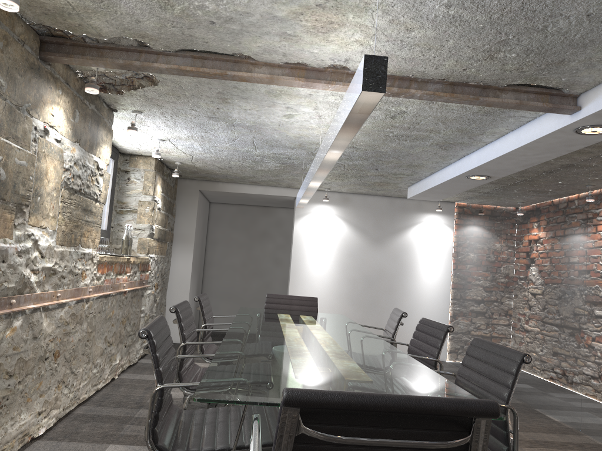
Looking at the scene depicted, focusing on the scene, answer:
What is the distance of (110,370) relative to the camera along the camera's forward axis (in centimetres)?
434

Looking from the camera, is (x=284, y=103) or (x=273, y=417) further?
(x=284, y=103)

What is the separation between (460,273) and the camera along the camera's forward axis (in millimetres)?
6748

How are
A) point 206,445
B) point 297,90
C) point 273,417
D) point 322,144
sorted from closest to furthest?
point 206,445
point 273,417
point 322,144
point 297,90

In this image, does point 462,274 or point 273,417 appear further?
point 462,274

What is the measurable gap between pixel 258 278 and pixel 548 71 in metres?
6.17

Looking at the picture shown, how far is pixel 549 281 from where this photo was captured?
4.63 metres

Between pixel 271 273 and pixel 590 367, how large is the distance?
5.06 m

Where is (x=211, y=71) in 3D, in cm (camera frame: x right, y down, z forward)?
(-46, -79, 270)

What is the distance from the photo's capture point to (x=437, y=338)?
2.96 m

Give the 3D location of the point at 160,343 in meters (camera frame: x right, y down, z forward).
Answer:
(-0.53, 0.44, 1.95)

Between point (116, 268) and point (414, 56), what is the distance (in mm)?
2924

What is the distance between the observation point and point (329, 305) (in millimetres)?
6912

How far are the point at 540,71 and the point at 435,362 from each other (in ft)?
5.27

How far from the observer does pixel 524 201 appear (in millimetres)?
5204

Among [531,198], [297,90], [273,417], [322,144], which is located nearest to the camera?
[273,417]

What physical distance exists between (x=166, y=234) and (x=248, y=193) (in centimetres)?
124

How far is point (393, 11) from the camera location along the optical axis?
210 cm

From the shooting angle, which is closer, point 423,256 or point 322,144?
point 322,144

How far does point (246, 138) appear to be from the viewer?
4.42 m

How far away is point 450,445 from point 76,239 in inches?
113

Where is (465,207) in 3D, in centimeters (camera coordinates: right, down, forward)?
(213, -24, 674)

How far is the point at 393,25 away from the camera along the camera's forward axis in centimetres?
222
